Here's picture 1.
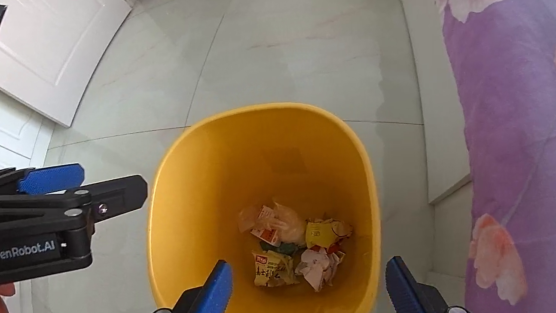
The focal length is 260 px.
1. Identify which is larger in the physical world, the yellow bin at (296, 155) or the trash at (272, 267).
the yellow bin
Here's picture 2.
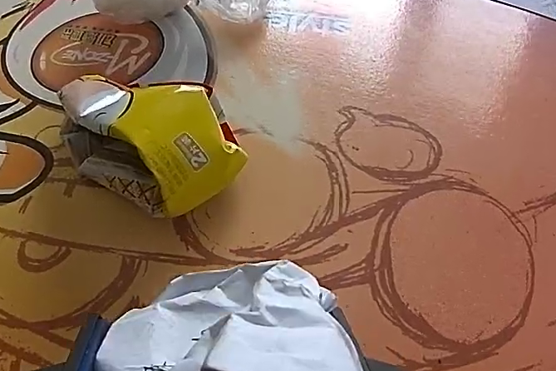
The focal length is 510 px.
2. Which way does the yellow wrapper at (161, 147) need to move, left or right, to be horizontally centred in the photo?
right
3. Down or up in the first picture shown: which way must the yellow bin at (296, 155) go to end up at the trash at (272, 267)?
down
